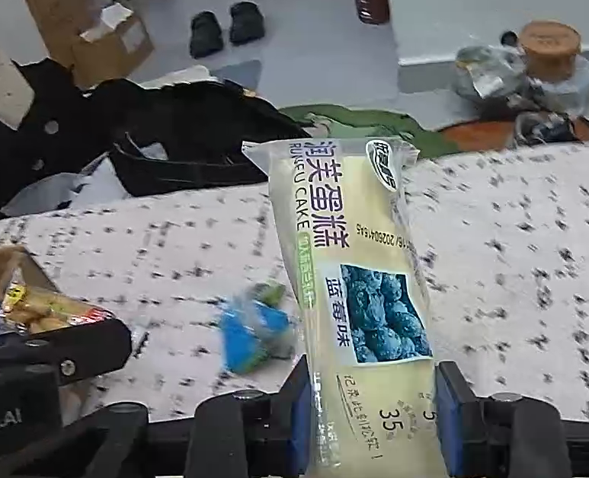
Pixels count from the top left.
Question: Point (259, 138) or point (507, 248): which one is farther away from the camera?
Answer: Point (259, 138).

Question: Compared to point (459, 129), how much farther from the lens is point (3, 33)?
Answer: Approx. 33.5cm.

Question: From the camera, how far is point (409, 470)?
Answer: Approx. 11.7cm.

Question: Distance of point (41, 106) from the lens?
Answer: Approx. 133.6cm.

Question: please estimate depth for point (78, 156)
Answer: Approx. 138.0cm.

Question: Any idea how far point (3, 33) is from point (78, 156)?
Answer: Approx. 55.4cm.

